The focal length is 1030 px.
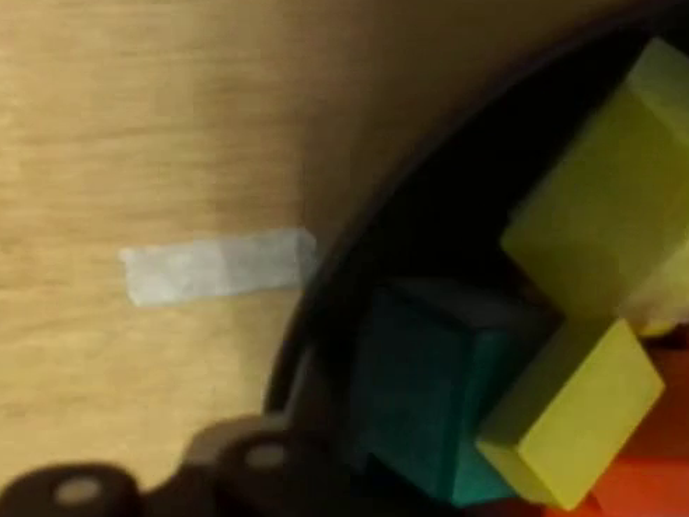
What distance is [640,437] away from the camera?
178 mm

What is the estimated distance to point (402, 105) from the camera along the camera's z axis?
204 millimetres

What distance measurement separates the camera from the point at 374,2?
0.197m

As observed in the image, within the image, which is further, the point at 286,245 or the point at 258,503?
the point at 286,245

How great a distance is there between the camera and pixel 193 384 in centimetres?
23.0

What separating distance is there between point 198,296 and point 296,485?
4.55 inches

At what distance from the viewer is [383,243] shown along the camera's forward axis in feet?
0.571

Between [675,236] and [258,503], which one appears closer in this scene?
[258,503]

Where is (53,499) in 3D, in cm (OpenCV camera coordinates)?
(-2.9, 2.4, 10.7)

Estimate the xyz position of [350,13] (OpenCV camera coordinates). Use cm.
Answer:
(0.2, -4.7, 19.8)

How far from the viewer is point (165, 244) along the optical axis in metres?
0.217

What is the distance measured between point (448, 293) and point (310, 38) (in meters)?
0.057

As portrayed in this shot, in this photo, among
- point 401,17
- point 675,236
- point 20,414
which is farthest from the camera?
point 20,414

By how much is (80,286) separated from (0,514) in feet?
0.385

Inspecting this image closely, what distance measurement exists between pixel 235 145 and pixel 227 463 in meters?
0.104

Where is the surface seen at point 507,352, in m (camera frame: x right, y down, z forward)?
(0.028, 0.016, 0.173)

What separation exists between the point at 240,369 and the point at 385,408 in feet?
0.182

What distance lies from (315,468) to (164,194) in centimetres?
11.1

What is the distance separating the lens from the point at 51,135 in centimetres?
20.9

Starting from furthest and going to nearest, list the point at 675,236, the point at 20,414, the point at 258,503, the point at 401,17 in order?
the point at 20,414
the point at 401,17
the point at 675,236
the point at 258,503

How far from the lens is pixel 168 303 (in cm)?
22.3

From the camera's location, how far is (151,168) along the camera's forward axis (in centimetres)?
21.1

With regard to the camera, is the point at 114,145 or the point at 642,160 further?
the point at 114,145
